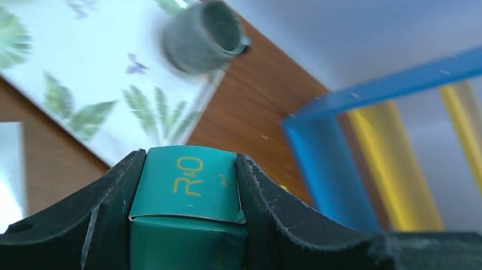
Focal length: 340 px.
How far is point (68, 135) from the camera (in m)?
0.369
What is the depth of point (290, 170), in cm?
63.2
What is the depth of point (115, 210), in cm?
9.5
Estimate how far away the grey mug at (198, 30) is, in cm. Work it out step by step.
Physical size ~ 8.9 cm
Edges: (185, 8), (219, 66)
Size in pixels = sqrt((219 - 185)**2 + (66 - 8)**2) = 67 px
Distance from the camera = focal length * physical size / size in pixels = 340 * 8.9 / 67 = 45.2 cm
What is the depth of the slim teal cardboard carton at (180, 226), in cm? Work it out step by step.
Physical size ~ 3.5 cm
Edges: (130, 226), (244, 227)
Size in pixels = sqrt((244 - 130)**2 + (227 - 226)**2) = 114 px
Distance from the camera = focal length * physical size / size in pixels = 340 * 3.5 / 114 = 10.4 cm
